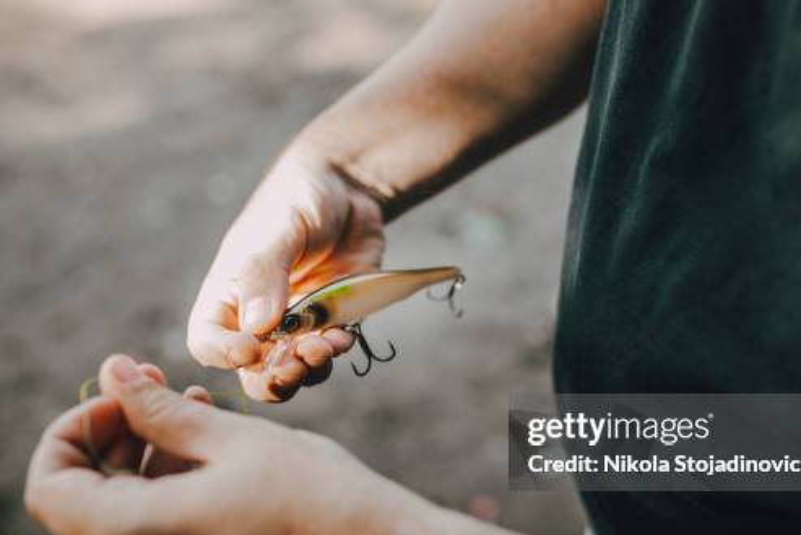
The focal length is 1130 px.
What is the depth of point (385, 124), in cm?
61.3
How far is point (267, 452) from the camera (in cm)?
43.0
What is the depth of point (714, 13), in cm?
43.4
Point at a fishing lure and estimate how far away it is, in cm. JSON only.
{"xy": [358, 306], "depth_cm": 56.1}
